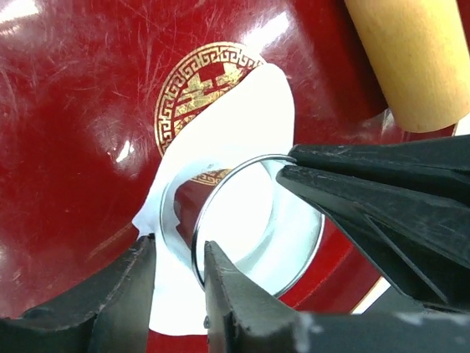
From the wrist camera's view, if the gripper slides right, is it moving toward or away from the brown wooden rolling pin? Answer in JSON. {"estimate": "toward"}
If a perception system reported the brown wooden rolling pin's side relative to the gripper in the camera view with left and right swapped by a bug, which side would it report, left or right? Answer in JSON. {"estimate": "left"}
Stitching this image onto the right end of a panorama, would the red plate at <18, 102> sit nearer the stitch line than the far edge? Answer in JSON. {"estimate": "yes"}
